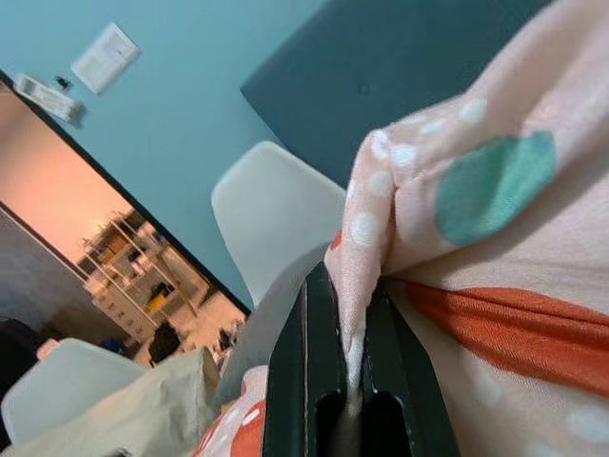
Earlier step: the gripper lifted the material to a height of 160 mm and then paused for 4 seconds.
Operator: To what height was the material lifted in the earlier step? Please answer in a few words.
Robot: 160 mm.
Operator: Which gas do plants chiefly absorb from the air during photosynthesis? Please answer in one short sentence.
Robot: Plants chiefly absorb carbon dioxide during photosynthesis.
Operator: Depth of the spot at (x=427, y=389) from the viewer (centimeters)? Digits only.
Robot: 6.8
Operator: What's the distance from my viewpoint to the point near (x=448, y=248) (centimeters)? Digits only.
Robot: 8.8
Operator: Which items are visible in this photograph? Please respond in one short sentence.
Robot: A pink spotted cloth, a dark gripper, white chairs, a blue wall, a dark panel and a cluttered shelf unit are visible.
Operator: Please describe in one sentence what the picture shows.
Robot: A dark gripper pinches a pale pink cloth with coloured spots in a tilted view of a room with white chairs, a blue wall and a shelf unit in the background.
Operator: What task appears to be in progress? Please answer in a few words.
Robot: Grasping and handling a cloth.
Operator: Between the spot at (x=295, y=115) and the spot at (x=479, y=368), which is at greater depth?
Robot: spot at (x=295, y=115)
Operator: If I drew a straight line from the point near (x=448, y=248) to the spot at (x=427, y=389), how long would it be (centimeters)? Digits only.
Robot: 3.3
